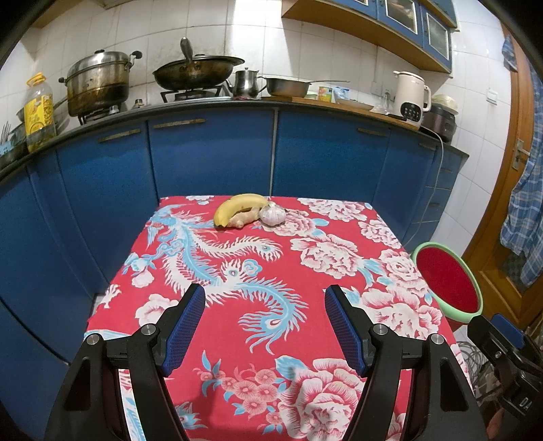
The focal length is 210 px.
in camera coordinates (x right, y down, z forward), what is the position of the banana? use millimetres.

(-58, -64, 455)

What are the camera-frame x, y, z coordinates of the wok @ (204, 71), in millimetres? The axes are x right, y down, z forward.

(-211, -543, 529)

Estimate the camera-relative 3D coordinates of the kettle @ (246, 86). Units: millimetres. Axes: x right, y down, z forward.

(-94, -659, 781)

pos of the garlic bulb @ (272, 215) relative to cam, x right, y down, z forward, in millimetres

(11, -34, 418)

